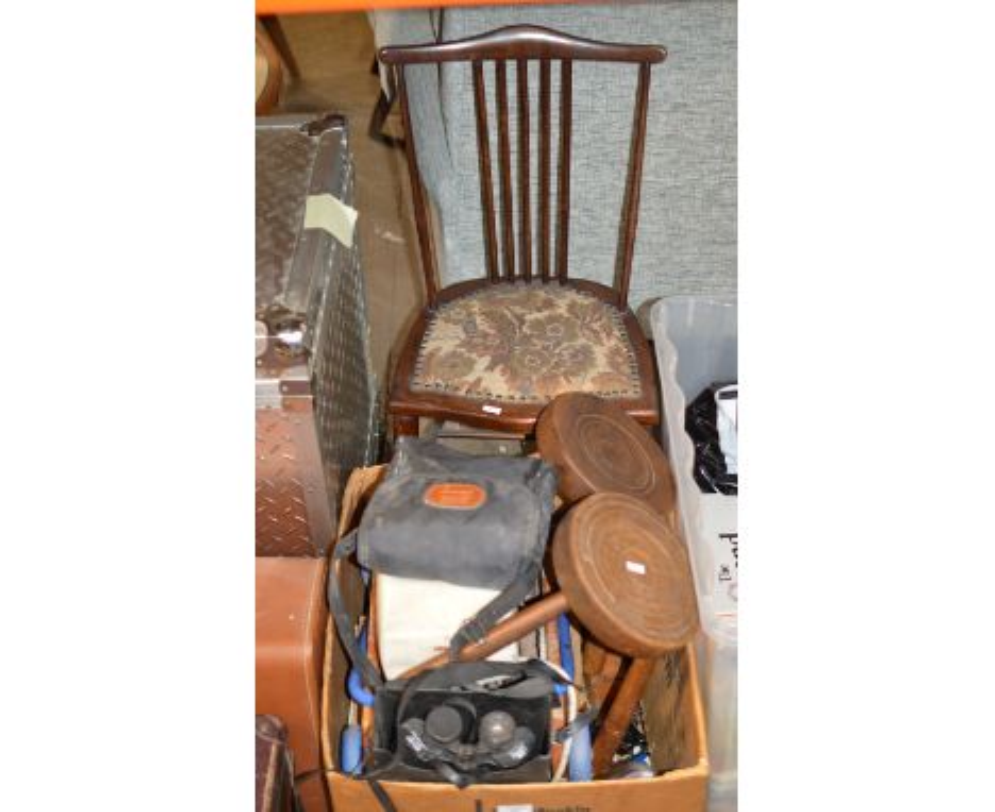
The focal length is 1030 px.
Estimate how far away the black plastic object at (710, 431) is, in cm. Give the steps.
Opposite edges: (712, 383), (712, 494)
Physical span ≈ 19.2 cm
Span in pixels = 494 - 383 = 111 px
Depth = focal length * physical span / span in pixels = 1030 * 19.2 / 111 = 178.2 cm
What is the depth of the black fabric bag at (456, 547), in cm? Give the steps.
Opposite edges: (547, 463), (366, 684)
Physical span ≈ 36.8 cm
Span in pixels = sqrt((547 - 366)^2 + (684 - 463)^2) = 286 px
Depth = focal length * physical span / span in pixels = 1030 * 36.8 / 286 = 132.5 cm
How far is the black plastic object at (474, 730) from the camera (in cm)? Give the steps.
Opposite edges: (374, 725), (552, 722)
Physical span ≈ 22.1 cm
Span in pixels = sqrt((552 - 374)^2 + (725 - 722)^2) = 178 px
Depth = focal length * physical span / span in pixels = 1030 * 22.1 / 178 = 127.9 cm
